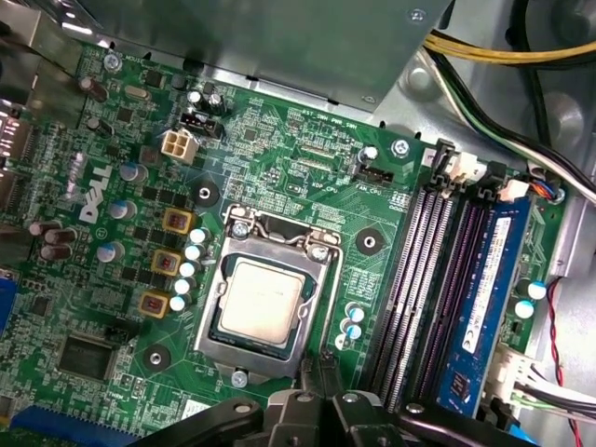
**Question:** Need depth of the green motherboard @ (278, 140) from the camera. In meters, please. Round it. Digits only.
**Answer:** 0.16

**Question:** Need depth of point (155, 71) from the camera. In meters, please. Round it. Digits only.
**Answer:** 0.16

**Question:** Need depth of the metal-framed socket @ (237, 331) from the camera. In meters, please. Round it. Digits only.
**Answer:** 0.16

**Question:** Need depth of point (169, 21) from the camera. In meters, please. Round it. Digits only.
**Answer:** 0.14

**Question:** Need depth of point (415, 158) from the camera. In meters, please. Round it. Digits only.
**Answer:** 0.16

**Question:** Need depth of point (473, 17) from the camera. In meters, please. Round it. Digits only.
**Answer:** 0.18

